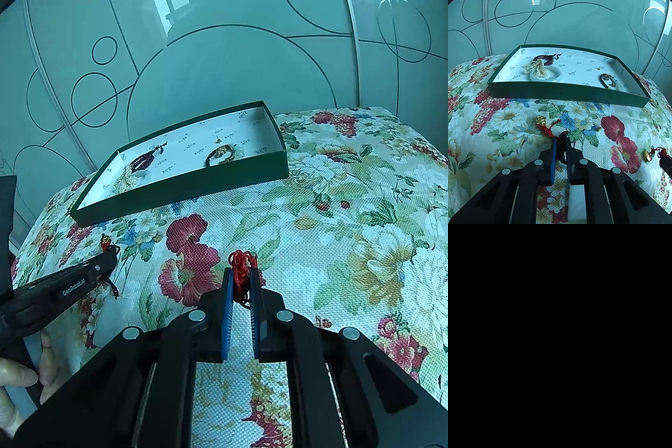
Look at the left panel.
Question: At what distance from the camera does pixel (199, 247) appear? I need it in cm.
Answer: 19.7 cm.

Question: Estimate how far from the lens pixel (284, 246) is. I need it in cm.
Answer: 16.9 cm.

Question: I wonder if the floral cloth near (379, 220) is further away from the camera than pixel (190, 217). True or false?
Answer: False.

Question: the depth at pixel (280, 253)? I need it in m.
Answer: 0.166 m.

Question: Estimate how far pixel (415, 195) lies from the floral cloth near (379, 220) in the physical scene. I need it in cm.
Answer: 6.8 cm.

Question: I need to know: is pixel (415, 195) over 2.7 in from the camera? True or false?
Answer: True.

